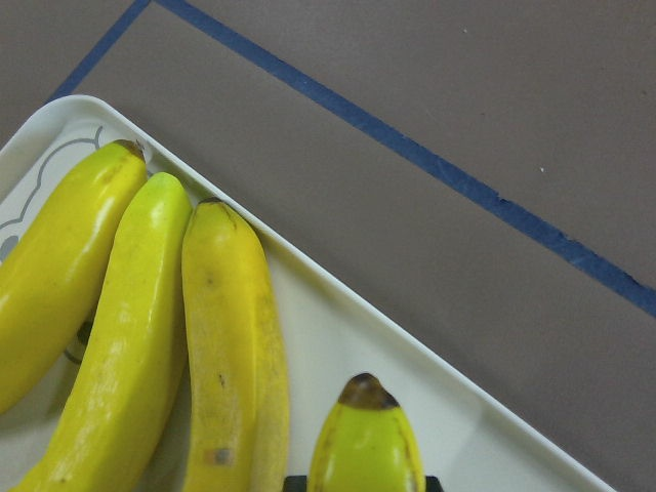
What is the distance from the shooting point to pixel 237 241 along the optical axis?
200mm

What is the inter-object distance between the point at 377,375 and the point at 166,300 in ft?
0.313

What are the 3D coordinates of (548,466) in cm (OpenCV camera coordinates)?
(8.5, 8.4, 18.4)

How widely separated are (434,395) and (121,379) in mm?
128

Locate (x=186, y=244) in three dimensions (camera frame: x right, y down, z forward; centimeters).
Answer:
(-6.1, -0.2, 20.4)

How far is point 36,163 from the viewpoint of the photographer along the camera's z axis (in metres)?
0.265

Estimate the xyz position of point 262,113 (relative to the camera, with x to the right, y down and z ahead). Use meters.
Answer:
(-0.034, -0.071, 0.250)

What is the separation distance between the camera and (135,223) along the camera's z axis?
21.0cm

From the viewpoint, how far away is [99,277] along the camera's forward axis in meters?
0.219

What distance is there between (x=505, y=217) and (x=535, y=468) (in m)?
0.104

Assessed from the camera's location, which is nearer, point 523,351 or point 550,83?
point 523,351

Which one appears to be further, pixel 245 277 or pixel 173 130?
pixel 173 130

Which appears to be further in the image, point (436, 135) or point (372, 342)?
point (436, 135)

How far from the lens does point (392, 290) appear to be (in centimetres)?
21.5

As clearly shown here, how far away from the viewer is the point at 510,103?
0.226 meters

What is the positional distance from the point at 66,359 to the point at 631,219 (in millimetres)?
269

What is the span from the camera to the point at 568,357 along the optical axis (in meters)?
0.195

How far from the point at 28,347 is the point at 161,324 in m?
0.062

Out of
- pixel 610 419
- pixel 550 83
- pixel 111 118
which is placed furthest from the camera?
pixel 111 118

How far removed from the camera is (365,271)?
0.719 ft

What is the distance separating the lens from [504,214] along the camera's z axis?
0.214m

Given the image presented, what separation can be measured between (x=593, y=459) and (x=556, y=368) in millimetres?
36

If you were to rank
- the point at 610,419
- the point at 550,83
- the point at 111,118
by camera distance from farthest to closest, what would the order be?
1. the point at 111,118
2. the point at 550,83
3. the point at 610,419
